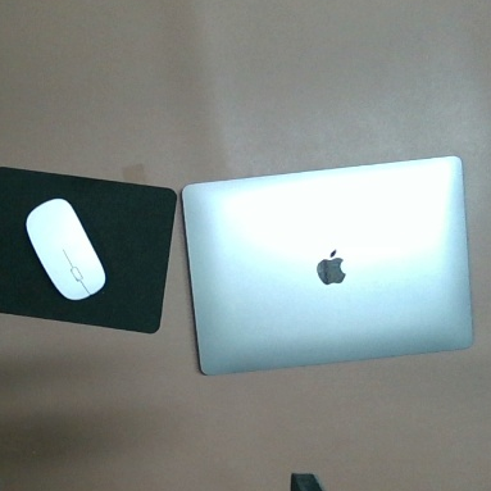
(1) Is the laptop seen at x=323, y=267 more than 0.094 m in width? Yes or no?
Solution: Yes.
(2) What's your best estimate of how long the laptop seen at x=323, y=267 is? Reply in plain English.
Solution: around 0.303 m
